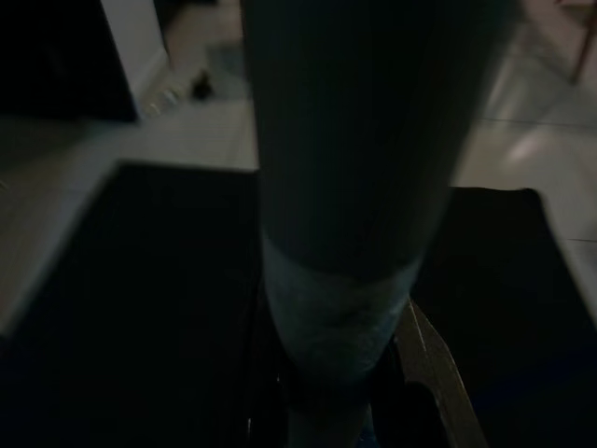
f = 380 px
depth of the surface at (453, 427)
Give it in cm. approximately 6.1cm
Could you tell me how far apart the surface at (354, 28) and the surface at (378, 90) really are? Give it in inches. approximately 0.3in
